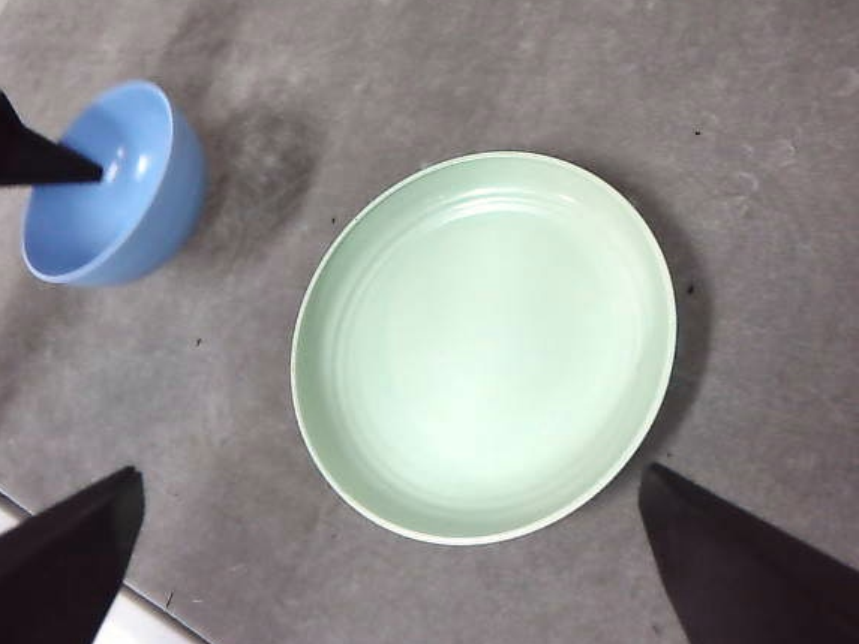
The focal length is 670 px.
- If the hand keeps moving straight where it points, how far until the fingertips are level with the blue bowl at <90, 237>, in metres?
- About 0.360m.
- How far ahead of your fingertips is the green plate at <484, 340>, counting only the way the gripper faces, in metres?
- About 0.217m.
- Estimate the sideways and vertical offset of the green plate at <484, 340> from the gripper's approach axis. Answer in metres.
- 0.048m right / 0.062m down.
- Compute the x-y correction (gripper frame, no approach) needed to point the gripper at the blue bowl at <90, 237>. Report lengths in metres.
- 0.210m left / 0.042m down.
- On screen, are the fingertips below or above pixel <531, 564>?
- Above.
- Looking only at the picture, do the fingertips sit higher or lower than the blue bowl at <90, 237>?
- Lower.
